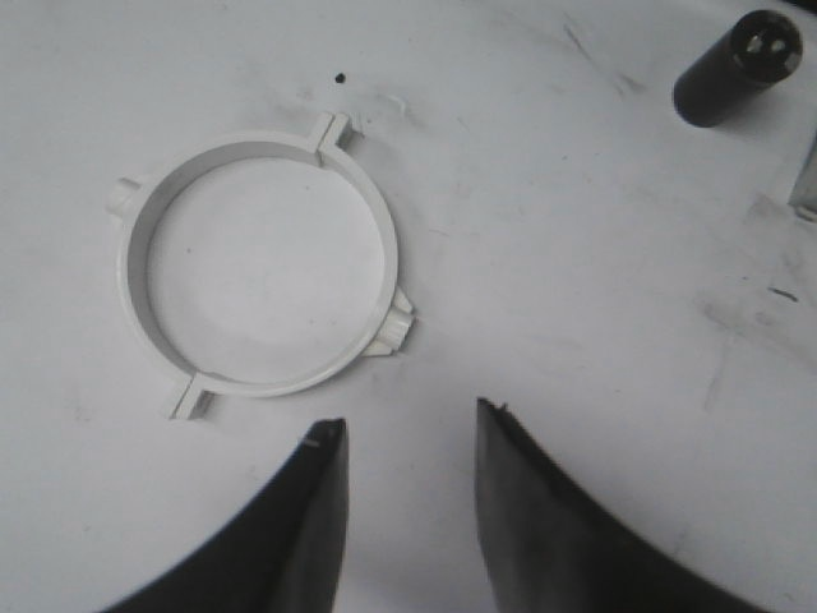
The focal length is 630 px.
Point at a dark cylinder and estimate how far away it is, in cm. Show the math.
Location: (758, 51)
Edge pixels: (718, 41), (754, 95)
Span in the image = sqrt((754 - 718)**2 + (95 - 41)**2) = 65 px
Physical span ~ 2.8 cm
Distance = focal length * physical span / span in the image = 630 * 2.8 / 65 = 27.1 cm
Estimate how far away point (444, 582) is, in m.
0.278
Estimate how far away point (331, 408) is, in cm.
28.5
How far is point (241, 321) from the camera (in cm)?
28.7
